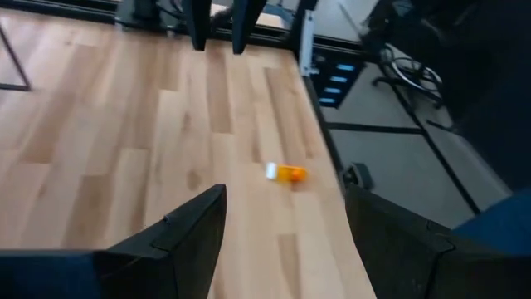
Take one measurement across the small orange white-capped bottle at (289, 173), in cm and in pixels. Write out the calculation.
True size ≈ 7.0 cm
Edge pixels: (265, 170), (305, 176)
Size in the image = √((305 - 265)² + (176 - 170)²) = 40 px
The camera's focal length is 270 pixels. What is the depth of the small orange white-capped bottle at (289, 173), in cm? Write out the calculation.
Depth = focal length · true size / size in the image = 270 · 7.0 / 40 = 47.2 cm
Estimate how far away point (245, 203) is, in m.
0.410
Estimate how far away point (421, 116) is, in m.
2.192
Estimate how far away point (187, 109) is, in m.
0.499
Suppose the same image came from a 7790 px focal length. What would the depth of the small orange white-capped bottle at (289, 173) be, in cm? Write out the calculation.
Depth = focal length · true size / size in the image = 7790 · 7.0 / 40 = 1363.2 cm
